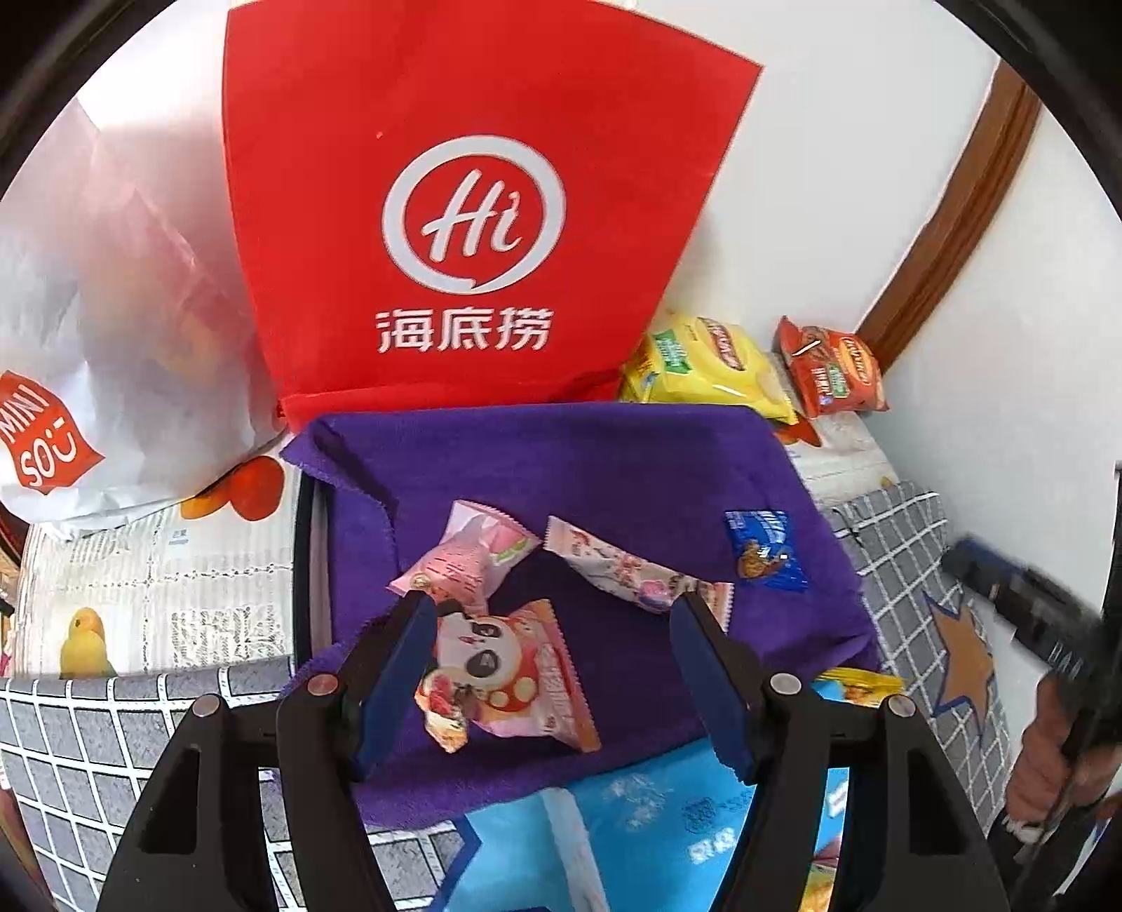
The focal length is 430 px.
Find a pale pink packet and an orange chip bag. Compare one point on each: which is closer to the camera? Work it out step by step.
Pale pink packet: pixel (649, 584), depth ≈ 22.1 cm
Orange chip bag: pixel (835, 372), depth ≈ 40.4 cm
Compare the depths: 22.1 < 40.4
Answer: pale pink packet
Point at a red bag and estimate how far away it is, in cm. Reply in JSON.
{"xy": [469, 191], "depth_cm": 15.3}
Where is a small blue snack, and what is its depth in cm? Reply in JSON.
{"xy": [761, 533], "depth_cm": 26.6}
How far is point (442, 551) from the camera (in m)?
0.21
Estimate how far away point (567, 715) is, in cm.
16.5
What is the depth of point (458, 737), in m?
0.14
